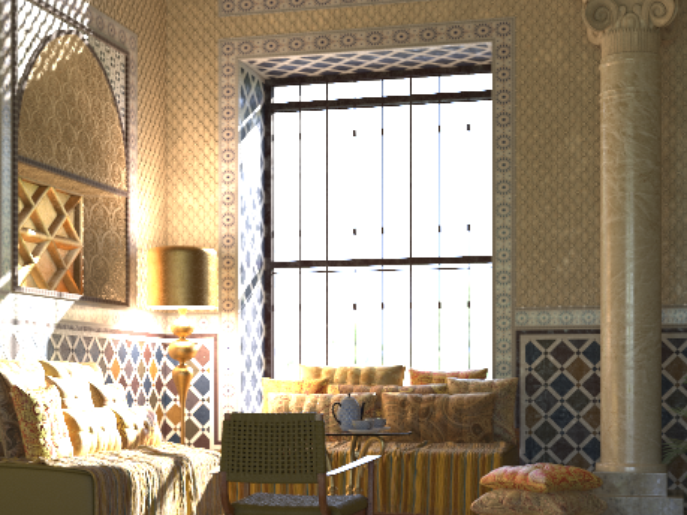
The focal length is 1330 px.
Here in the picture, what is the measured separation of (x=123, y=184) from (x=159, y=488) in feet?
12.9

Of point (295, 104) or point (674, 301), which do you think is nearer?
point (674, 301)

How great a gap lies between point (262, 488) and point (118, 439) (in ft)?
6.47

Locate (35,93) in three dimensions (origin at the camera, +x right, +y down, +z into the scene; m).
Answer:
(-2.77, -1.46, 12.03)

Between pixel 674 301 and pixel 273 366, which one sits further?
pixel 273 366

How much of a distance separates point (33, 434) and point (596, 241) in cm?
631

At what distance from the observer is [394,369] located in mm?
13963

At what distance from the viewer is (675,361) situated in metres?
13.4

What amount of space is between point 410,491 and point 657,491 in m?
2.33

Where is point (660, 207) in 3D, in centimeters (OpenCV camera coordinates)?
(306, -47, 1295)

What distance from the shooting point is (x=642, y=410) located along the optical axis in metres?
12.6

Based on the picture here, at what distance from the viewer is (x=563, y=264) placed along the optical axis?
45.3 ft

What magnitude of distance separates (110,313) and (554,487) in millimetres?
4898

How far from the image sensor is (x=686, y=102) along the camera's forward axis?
537 inches

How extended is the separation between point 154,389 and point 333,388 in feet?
6.77

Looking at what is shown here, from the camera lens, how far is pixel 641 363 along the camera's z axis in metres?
12.6

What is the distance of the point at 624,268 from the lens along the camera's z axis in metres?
12.7

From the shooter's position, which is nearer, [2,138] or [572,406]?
[2,138]

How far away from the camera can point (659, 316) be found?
12.8 metres

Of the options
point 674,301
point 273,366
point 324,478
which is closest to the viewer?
point 324,478

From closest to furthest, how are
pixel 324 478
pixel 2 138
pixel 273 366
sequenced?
pixel 324 478, pixel 2 138, pixel 273 366

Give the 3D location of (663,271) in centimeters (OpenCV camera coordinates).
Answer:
(325, 15, 1355)

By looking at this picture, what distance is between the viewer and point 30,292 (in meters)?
11.7
